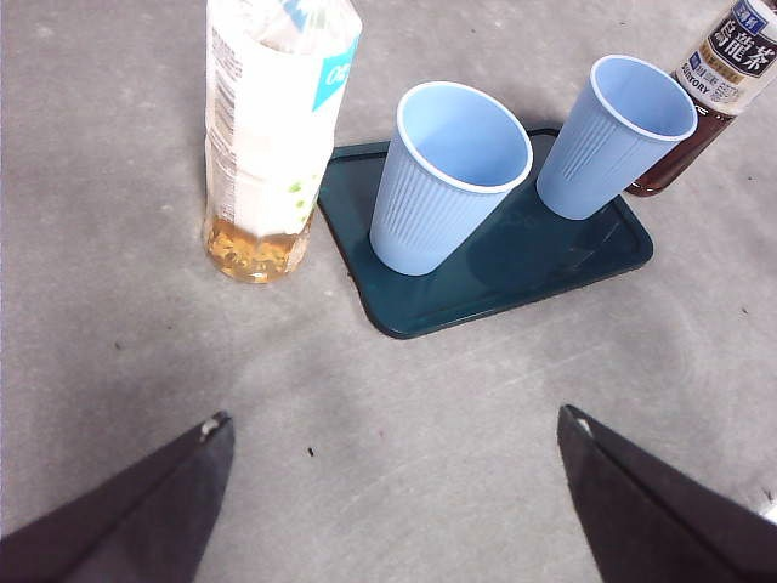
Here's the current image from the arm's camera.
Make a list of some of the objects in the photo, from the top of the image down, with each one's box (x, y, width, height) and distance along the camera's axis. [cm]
clear plastic bottle: [204, 0, 158, 283]; 21.6 cm
brown tea bottle: [626, 0, 151, 197]; 39.4 cm
light blue plastic cup: [537, 55, 160, 165]; 43.5 cm
light blue plastic cup: [369, 81, 164, 195]; 36.4 cm
dark green tray: [319, 129, 334, 210]; 43.1 cm

